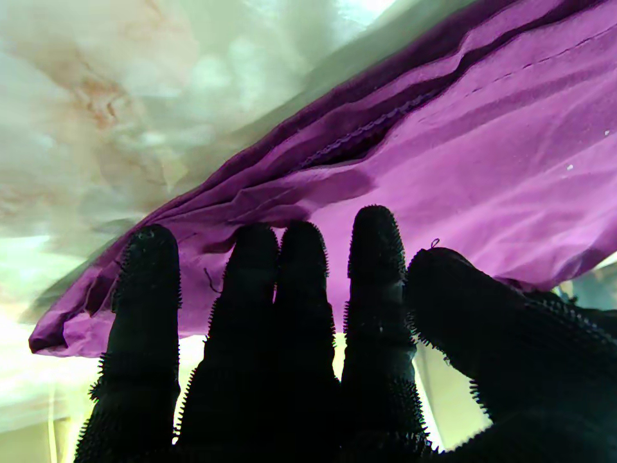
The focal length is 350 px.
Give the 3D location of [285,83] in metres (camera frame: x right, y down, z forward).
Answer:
(-0.006, -0.036, 0.086)

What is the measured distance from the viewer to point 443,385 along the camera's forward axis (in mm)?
769

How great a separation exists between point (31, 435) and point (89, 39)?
2.040ft

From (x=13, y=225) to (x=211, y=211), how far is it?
58mm

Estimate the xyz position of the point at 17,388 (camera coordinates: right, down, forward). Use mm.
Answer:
(-235, 127, 267)

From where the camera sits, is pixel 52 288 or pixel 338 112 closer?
pixel 338 112

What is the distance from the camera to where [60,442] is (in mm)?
481

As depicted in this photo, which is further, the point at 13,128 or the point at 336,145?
the point at 336,145

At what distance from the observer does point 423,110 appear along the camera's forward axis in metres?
0.096

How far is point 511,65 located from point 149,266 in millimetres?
110

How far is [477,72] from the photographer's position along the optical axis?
92mm

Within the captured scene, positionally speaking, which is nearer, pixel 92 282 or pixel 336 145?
pixel 336 145

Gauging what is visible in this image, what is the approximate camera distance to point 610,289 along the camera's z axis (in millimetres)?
1489

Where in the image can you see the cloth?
[494,148]

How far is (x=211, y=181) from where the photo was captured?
0.105 meters

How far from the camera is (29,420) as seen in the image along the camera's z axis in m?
0.416

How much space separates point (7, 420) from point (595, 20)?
56.3cm

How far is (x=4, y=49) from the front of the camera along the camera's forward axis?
0.059 m
